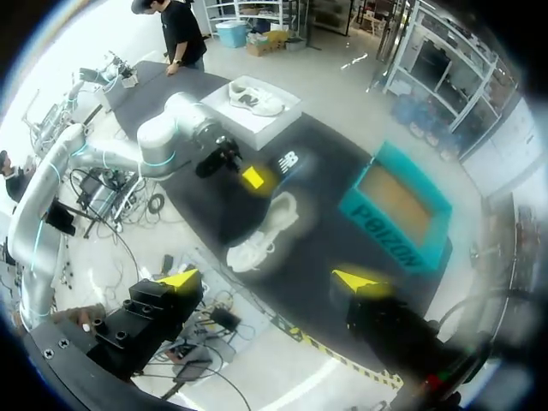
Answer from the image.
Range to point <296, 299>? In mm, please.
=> Its depth is about 518 mm.
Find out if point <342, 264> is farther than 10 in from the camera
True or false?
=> True.
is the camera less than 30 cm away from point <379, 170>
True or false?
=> False.
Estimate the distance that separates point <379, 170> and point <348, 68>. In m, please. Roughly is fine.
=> 2.80 m or so.
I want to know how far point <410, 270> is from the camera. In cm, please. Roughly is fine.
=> Roughly 48 cm from the viewpoint.
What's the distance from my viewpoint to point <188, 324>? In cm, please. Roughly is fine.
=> Roughly 99 cm.
